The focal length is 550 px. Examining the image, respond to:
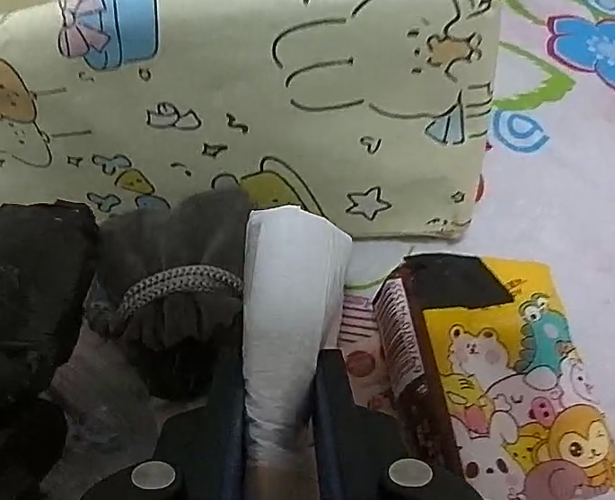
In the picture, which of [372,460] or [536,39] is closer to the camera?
[372,460]

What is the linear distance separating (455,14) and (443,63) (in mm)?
14

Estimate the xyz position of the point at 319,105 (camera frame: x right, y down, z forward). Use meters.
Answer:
(0.003, -0.037, 0.140)

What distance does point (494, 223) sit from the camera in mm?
190

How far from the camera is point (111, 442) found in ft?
0.493

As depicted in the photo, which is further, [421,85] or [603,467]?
[421,85]

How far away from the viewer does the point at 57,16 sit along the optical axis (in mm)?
120

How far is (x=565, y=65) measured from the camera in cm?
24.8

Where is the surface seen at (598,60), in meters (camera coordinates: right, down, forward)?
(0.154, -0.097, 0.250)

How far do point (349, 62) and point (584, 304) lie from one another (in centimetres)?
10.9

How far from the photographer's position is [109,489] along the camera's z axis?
73 mm

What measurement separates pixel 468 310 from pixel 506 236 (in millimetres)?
63

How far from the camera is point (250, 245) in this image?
124mm

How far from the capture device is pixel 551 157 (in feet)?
0.683

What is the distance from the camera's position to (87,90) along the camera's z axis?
5.36 inches

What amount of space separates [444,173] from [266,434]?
93 millimetres

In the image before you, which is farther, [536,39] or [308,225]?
[536,39]

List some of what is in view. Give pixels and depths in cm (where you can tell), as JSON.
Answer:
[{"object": "cord", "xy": [184, 281]}, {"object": "colourful snack packet", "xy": [515, 377], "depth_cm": 12.2}, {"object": "yellow cartoon-print fabric box", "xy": [192, 90], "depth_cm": 13.7}]
